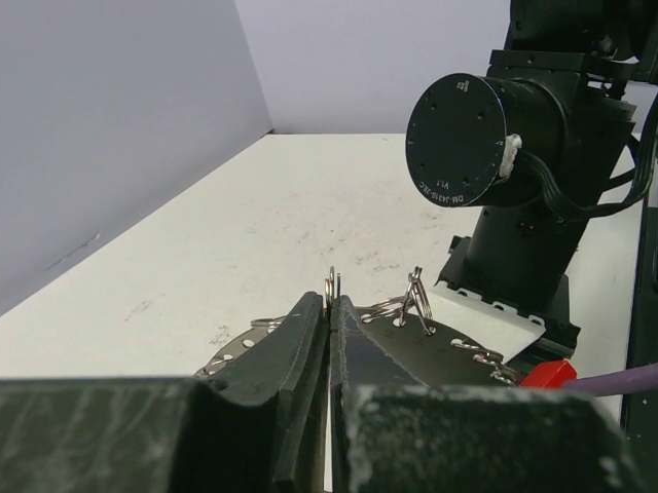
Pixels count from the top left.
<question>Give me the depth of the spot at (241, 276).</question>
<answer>54.5 centimetres</answer>
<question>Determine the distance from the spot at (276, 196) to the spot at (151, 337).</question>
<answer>30.2 centimetres</answer>
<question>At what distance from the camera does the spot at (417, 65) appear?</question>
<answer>77.2 centimetres</answer>
